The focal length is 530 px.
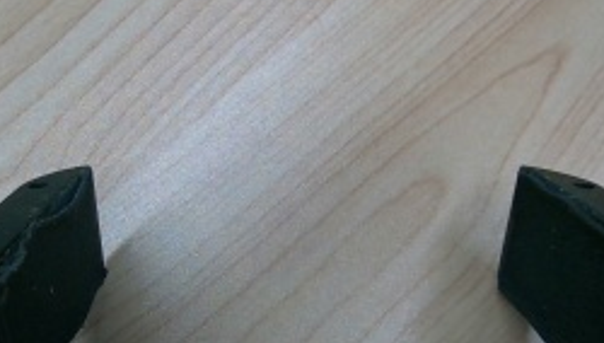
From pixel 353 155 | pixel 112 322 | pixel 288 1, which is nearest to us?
pixel 112 322

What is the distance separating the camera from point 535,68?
129 millimetres

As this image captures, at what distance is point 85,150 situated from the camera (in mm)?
111

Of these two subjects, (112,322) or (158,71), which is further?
(158,71)

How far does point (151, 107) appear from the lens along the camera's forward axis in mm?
117

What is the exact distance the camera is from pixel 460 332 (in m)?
0.098

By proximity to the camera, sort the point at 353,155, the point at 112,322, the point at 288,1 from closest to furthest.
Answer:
1. the point at 112,322
2. the point at 353,155
3. the point at 288,1

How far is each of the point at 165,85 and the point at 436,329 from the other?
3.08 inches

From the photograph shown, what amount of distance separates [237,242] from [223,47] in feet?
0.164

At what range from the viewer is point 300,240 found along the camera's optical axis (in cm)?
10.4

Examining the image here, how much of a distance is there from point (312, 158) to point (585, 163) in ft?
0.193

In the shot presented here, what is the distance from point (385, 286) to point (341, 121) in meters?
0.038

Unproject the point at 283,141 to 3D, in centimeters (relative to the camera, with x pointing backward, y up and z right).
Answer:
(-11.5, 0.6, -0.4)

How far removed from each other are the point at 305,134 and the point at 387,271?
0.114 ft

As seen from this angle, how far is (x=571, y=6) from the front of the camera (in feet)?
0.457

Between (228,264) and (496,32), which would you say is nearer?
(228,264)

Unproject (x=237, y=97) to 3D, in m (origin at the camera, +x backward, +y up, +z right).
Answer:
(-0.120, 0.016, -0.015)

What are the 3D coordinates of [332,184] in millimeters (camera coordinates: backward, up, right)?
(-111, -3, 6)

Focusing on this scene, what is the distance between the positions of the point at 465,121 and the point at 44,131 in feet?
0.306

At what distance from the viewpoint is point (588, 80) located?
5.05 inches

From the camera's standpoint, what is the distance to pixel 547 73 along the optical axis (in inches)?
5.06

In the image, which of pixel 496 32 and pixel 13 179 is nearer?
pixel 13 179

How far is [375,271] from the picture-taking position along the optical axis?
102mm
